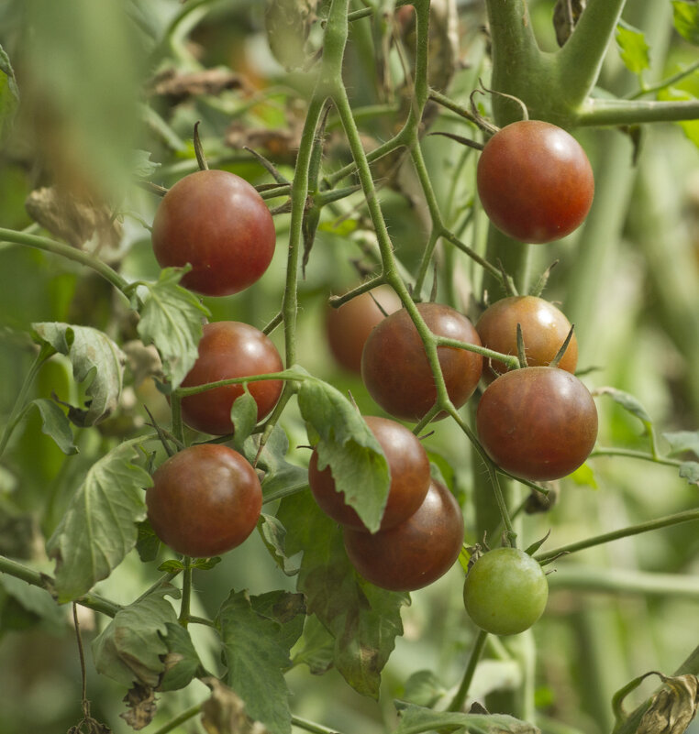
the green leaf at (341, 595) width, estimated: 2.8 cm
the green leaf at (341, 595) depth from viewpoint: 39.7 cm
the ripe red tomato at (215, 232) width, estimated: 3.2 cm
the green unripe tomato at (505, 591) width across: 2.2 cm
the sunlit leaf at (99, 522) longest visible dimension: 4.3 cm
